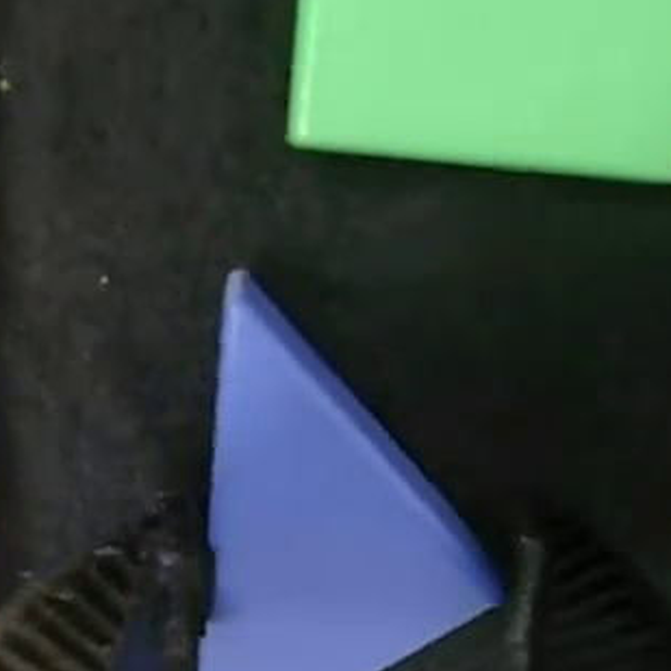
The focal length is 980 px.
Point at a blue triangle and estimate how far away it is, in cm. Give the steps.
Pixel: (350, 565)
Edge pixels: (208, 521), (475, 540)
Span in the image = √((475 − 208)² + (540 − 521)²) = 268 px
Physical span ≈ 3.2 cm
Distance from the camera = focal length × physical span ÷ span in the image = 980 × 3.2 ÷ 268 = 11.7 cm
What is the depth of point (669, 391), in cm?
10.7
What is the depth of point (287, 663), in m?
0.128
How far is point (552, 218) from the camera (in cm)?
9.9
